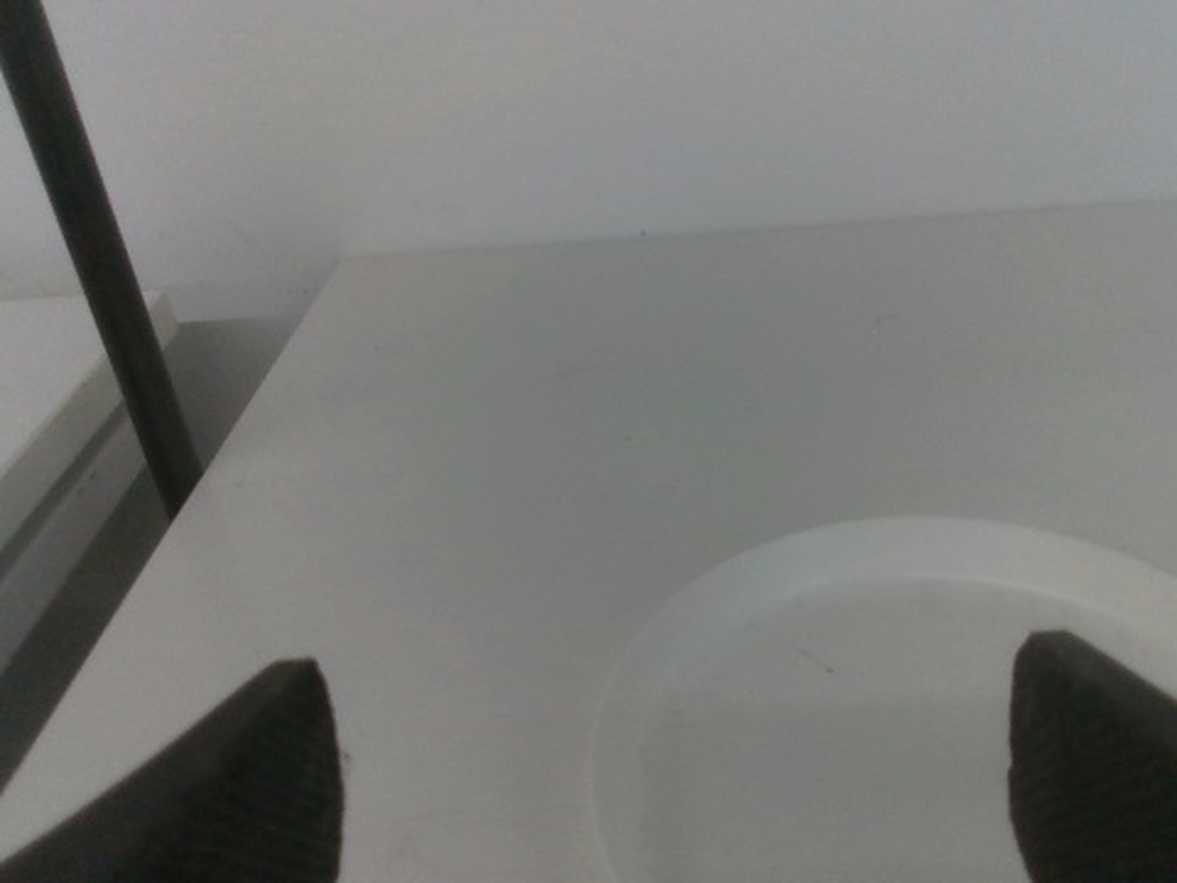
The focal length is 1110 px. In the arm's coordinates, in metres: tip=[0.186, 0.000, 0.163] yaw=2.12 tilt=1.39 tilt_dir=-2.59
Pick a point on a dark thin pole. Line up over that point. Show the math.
Dark thin pole: at (96, 246)
Going straight down, the gripper lands: below the picture
Gap right in the picture ≈ -0.195 m
Gap up in the picture ≈ 0.286 m
Picture right, in the arm's axes = (cos(yaw), sin(yaw)) = (cos(2.12), sin(2.12)) = (-0.522, 0.853)
Picture up, in the arm's axes = (-sin(yaw), cos(yaw)) = (-0.853, -0.522)
Move = gap right * picture right + gap up * picture up = -0.195 * (-0.522, 0.853) + 0.286 * (-0.853, -0.522) = (-0.142, -0.316) m
New position = tip + move = (0.186, 0.000) + (-0.142, -0.316) = (0.044, -0.316) m
Distance to move = sqrt((-0.142)^2 + (-0.316)^2) = 0.346 m
Lined up already (within 0.02 m)? 0.346 >= 0.02, so no
